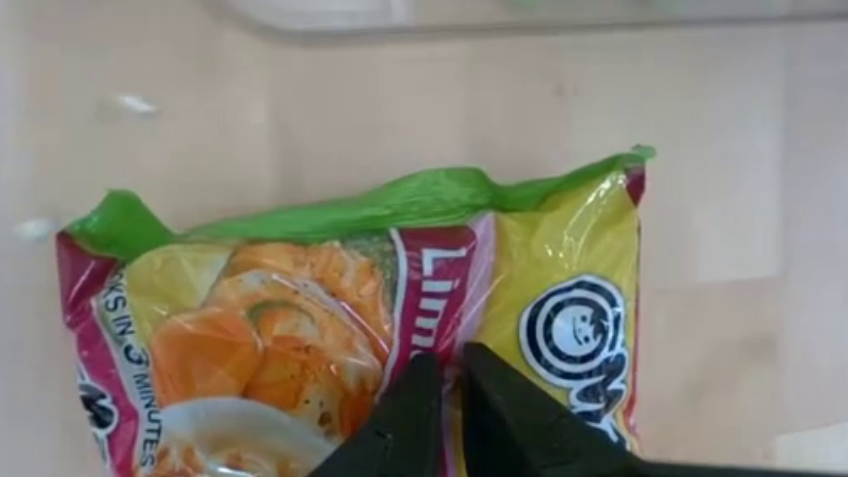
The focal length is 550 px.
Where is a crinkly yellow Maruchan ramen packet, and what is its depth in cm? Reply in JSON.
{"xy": [252, 319], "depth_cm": 9.3}
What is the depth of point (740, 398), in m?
0.143
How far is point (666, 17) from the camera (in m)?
0.127
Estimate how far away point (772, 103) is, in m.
0.135
